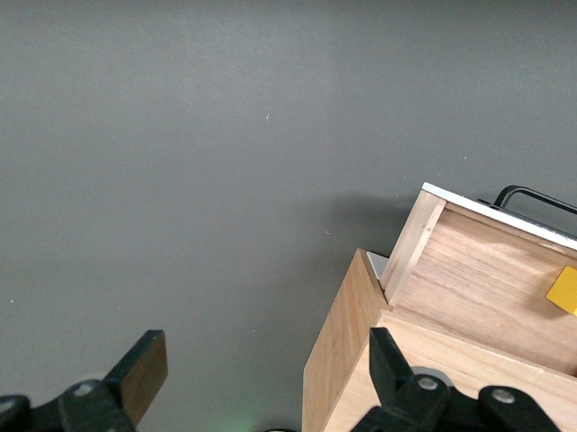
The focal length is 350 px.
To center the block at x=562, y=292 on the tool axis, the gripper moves 34 cm to the right and 5 cm down.
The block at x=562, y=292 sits 42 cm from the camera.
